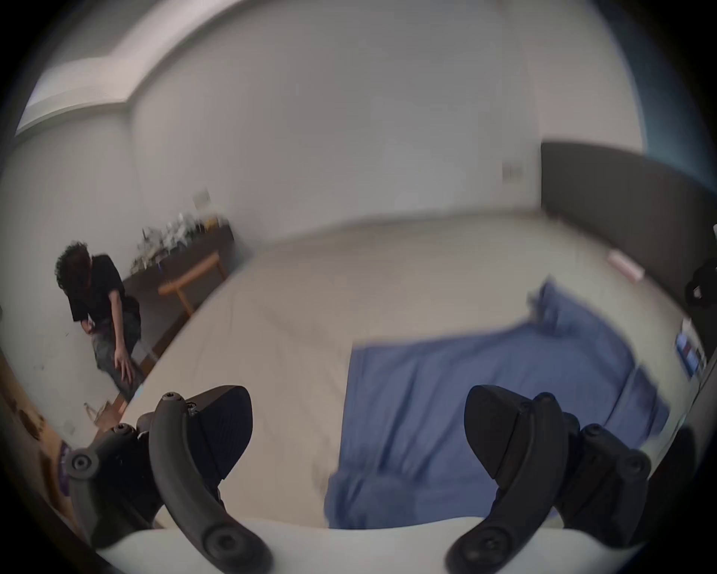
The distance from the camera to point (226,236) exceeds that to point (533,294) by eighty-three centimetres.
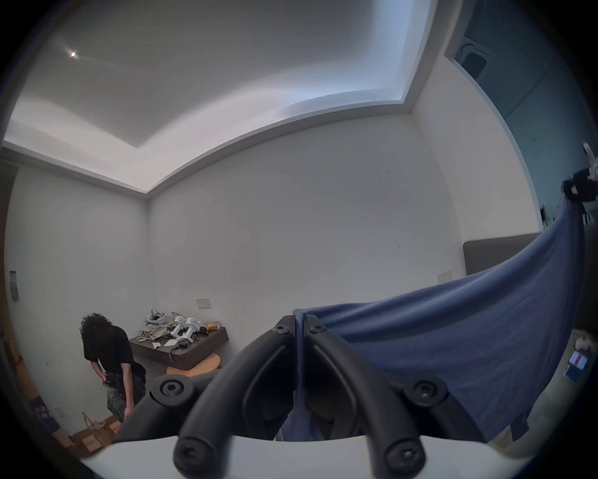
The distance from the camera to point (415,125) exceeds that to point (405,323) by one hundred eighteen centimetres.
